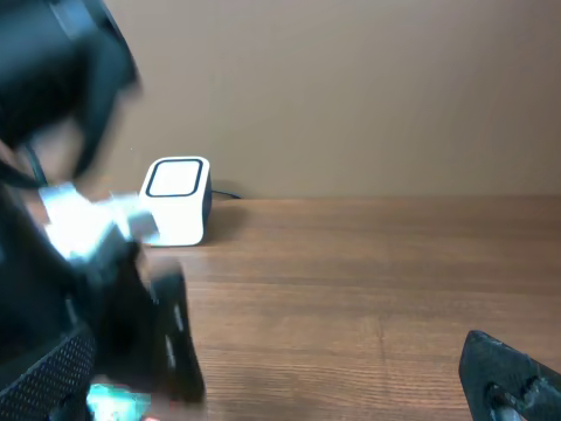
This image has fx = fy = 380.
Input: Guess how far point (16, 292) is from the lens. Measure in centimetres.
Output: approximately 13.9 cm
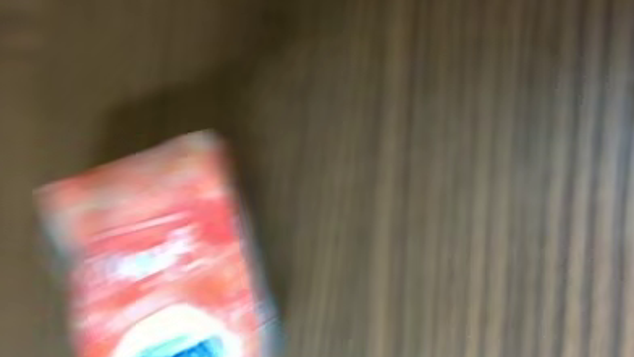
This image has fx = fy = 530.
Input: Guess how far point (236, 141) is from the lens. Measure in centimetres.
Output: approximately 16.7 cm
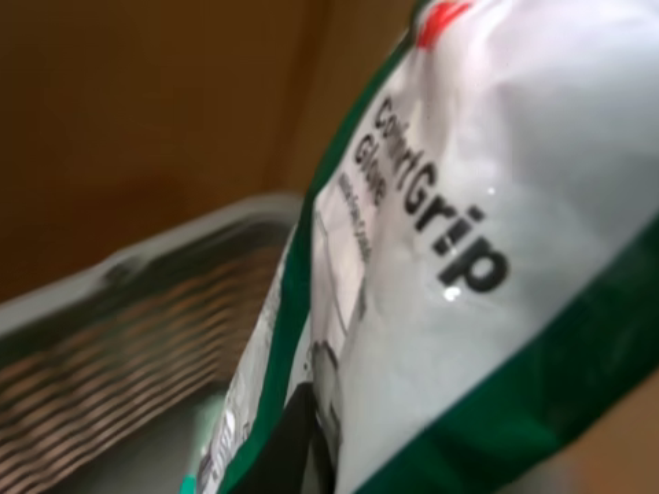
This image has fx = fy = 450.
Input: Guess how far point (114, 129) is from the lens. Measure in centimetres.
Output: approximately 40.9 cm
